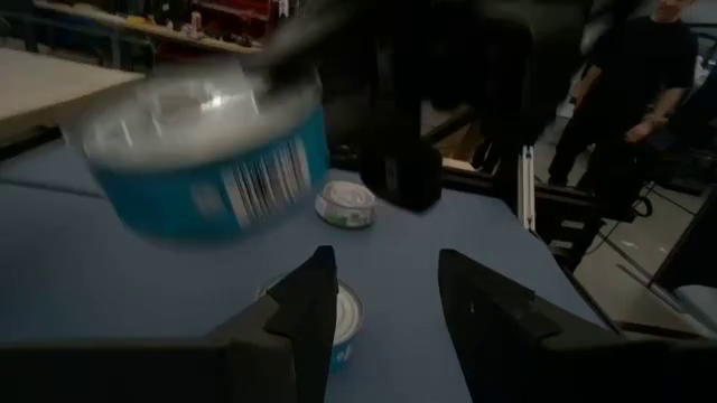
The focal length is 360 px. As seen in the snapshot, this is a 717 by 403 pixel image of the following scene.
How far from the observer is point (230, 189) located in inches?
4.20

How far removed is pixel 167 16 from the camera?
101.69 inches

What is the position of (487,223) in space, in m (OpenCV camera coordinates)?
(0.198, 0.029, 0.565)

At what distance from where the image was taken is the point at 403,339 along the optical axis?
1.043ft

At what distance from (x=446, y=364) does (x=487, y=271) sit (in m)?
0.25

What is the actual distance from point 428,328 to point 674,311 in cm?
242.3

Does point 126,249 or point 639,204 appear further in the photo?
point 639,204

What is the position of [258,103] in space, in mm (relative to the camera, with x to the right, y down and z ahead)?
(-33, -33, 118)

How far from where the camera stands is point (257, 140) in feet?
0.35

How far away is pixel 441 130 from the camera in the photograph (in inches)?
24.62

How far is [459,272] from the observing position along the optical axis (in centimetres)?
8.9

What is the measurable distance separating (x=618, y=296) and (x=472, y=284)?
8.165 ft

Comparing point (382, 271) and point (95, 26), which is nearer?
point (382, 271)

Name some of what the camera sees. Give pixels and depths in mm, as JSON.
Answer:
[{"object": "held tin", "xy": [207, 158], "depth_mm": 102}]

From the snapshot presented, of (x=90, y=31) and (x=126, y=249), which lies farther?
(x=90, y=31)

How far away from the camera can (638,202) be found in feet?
2.20

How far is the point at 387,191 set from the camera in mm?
246

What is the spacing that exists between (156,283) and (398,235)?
0.922 feet
